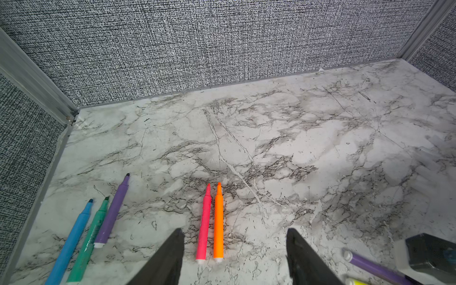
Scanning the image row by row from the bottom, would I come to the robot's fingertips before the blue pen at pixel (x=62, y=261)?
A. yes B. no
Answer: B
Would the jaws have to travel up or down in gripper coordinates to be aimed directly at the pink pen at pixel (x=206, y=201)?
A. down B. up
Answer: A
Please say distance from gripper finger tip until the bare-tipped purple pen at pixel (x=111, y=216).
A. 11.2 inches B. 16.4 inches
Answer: A
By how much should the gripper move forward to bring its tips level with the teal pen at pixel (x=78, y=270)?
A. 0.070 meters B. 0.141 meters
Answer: A
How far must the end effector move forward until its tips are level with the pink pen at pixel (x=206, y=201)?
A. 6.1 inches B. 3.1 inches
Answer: A
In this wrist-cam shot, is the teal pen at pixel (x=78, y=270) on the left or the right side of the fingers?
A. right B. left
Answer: B
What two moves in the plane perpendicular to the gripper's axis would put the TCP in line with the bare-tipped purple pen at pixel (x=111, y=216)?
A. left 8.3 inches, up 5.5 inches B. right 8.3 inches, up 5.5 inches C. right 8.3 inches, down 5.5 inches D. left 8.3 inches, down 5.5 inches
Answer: D
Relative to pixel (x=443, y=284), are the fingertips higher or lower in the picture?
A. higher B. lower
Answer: A
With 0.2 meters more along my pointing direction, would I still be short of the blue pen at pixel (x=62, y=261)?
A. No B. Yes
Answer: A
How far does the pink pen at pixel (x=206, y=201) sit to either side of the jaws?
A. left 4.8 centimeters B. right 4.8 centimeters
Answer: A
